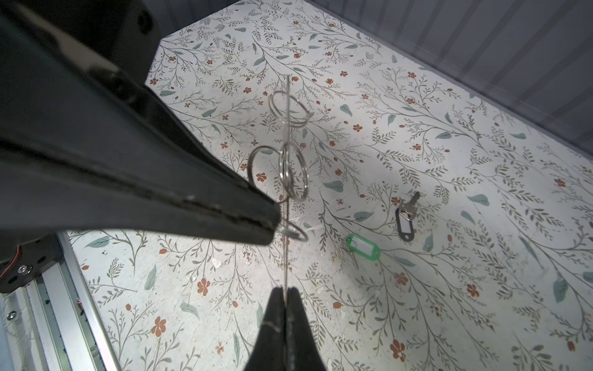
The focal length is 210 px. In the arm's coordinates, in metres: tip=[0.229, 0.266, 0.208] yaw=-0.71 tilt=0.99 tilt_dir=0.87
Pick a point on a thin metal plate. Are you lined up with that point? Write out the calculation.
Thin metal plate: pixel (285, 257)
Spot straight below the gripper: (284, 304)
Gap right in the image ≈ 0.002 m
Gap up in the image ≈ 0.053 m
Image right, in the arm's axes = (cos(yaw), sin(yaw)) = (cos(-0.71), sin(-0.71)) = (0.758, -0.652)
Image up, in the arm's axes = (-sin(yaw), cos(yaw)) = (0.652, 0.758)
Move = gap right × image right + gap up × image up = 0.002 × (0.758, -0.652) + 0.053 × (0.652, 0.758) = (0.036, 0.039) m
New position = tip + move = (0.229, 0.266) + (0.036, 0.039) = (0.265, 0.305) m
Distance to move = √(0.036² + 0.039²) = 0.053 m
Lined up (within 0.02 m)? 0.053 ≥ 0.02, so no
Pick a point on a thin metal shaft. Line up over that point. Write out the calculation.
Thin metal shaft: pixel (354, 262)
Spot straight below the gripper: (284, 304)
Gap right in the image ≈ 0.096 m
Gap up in the image ≈ 0.047 m
Image right, in the arm's axes = (cos(yaw), sin(yaw)) = (cos(-0.71), sin(-0.71)) = (0.758, -0.652)
Image up, in the arm's axes = (-sin(yaw), cos(yaw)) = (0.652, 0.758)
Move = gap right × image right + gap up × image up = 0.096 × (0.758, -0.652) + 0.047 × (0.652, 0.758) = (0.103, -0.027) m
New position = tip + move = (0.229, 0.266) + (0.103, -0.027) = (0.332, 0.239) m
Distance to move = √(0.103² + (-0.027)²) = 0.106 m
Lined up already (within 0.02 m)? 0.106 ≥ 0.02, so no
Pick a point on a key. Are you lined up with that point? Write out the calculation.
Key: pixel (409, 207)
Spot straight below the gripper: (284, 304)
Gap right in the image ≈ 0.191 m
Gap up in the image ≈ 0.120 m
Image right, in the arm's axes = (cos(yaw), sin(yaw)) = (cos(-0.71), sin(-0.71)) = (0.758, -0.652)
Image up, in the arm's axes = (-sin(yaw), cos(yaw)) = (0.652, 0.758)
Move = gap right × image right + gap up × image up = 0.191 × (0.758, -0.652) + 0.120 × (0.652, 0.758) = (0.223, -0.034) m
New position = tip + move = (0.229, 0.266) + (0.223, -0.034) = (0.452, 0.232) m
Distance to move = √(0.223² + (-0.034)²) = 0.226 m
Lined up (within 0.02 m)? 0.226 ≥ 0.02, so no
